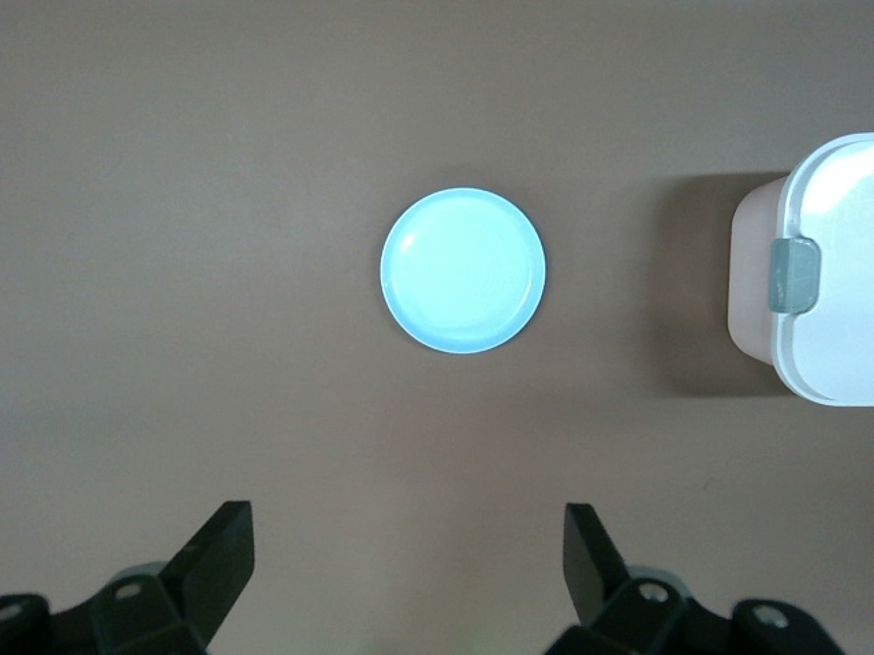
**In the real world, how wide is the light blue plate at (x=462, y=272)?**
About 18.6 cm

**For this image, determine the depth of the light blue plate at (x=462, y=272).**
About 61.3 cm

